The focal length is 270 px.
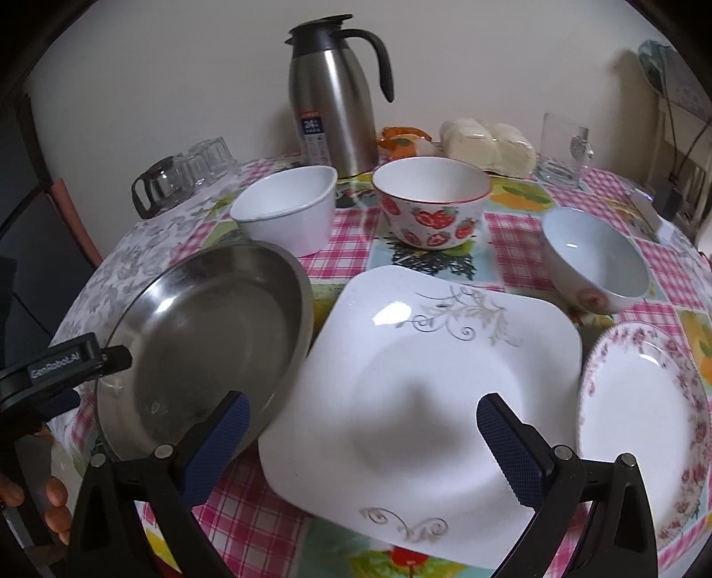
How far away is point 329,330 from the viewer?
0.177m

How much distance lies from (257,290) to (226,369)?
3.34 inches

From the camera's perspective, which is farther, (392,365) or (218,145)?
(218,145)

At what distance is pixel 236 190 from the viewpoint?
44.5 cm

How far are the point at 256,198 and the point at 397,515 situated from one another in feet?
1.051

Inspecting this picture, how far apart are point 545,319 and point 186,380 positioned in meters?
0.283

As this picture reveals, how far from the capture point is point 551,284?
207mm

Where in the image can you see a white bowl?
(285,208)

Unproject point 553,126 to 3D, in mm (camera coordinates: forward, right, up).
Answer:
(267, 298, 289)

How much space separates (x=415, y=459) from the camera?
13.7cm

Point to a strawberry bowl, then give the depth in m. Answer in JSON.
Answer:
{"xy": [431, 208], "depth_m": 0.198}

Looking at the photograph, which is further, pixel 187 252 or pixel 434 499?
pixel 187 252

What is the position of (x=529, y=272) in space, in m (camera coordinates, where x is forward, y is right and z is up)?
(0.219, 0.157, 0.038)

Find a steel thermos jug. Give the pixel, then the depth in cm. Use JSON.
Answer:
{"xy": [331, 111], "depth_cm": 31.2}

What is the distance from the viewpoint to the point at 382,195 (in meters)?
0.217

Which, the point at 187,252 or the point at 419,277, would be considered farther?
the point at 187,252

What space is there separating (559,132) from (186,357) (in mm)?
565

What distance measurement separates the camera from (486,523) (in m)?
0.097

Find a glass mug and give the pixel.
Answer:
(563,150)

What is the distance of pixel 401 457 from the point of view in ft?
0.456

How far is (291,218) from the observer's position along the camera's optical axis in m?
0.224

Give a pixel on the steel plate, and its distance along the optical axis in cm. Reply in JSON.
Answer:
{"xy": [200, 342], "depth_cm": 22.0}

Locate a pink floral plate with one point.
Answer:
[645, 427]
